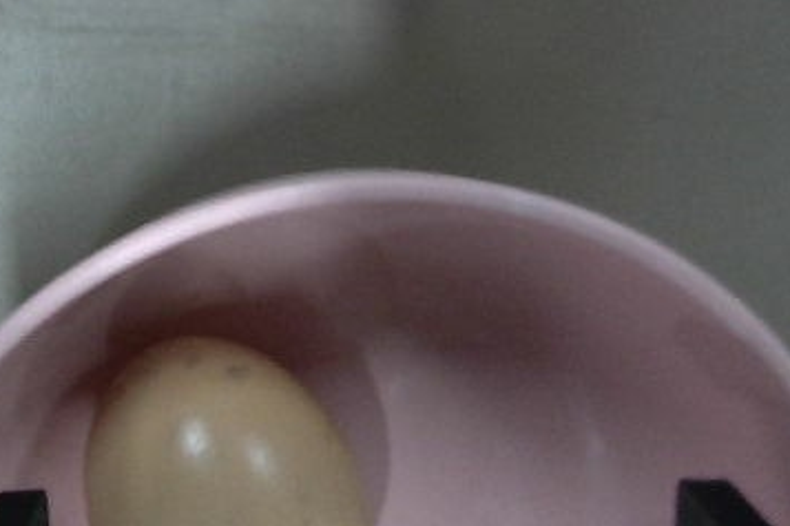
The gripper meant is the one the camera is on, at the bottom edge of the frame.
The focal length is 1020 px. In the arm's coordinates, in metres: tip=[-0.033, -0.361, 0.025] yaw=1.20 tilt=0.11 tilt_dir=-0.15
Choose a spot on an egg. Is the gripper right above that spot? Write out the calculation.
Egg: at (226, 502)
Going straight down, the gripper lands at: (353, 509)
Gap right in the picture: about -0.020 m
Gap up in the picture: about 0.006 m
Picture right, in the arm's axes = (cos(yaw), sin(yaw)) = (cos(1.20), sin(1.20)) = (0.362, 0.932)
Picture up, in the arm's axes = (-sin(yaw), cos(yaw)) = (-0.932, 0.362)
Move = gap right * picture right + gap up * picture up = -0.020 * (0.362, 0.932) + 0.006 * (-0.932, 0.362) = (-0.013, -0.016) m
Goal = tip + move = (-0.033, -0.361) + (-0.013, -0.016) = (-0.046, -0.377) m
Distance to move = sqrt((-0.013)^2 + (-0.016)^2) = 0.021 m
Lined up (within 0.02 m)? 0.021 >= 0.02, so no
